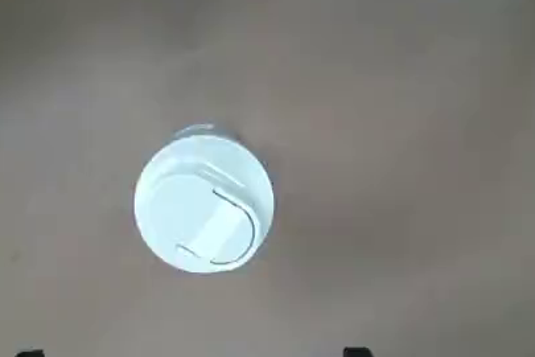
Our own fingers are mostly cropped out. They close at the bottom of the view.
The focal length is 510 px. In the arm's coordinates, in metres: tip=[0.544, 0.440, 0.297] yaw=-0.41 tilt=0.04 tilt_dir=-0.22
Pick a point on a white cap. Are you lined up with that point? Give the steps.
White cap: at (202, 204)
Where the gripper would land: (205, 201)
Gap right in the image ≈ 0.001 m
Gap up in the image ≈ 0.041 m
Image right, in the arm's axes = (cos(yaw), sin(yaw)) = (cos(-0.41), sin(-0.41)) = (0.917, -0.399)
Image up, in the arm's axes = (-sin(yaw), cos(yaw)) = (0.399, 0.917)
Move = gap right × image right + gap up × image up = 0.001 × (0.917, -0.399) + 0.041 × (0.399, 0.917) = (0.017, 0.037) m
Target = tip + move = (0.544, 0.440) + (0.017, 0.037) = (0.561, 0.477) m
Length of the move = √(0.017² + 0.037²) = 0.041 m
Lined up (within 0.02 m)? 0.041 ≥ 0.02, so no
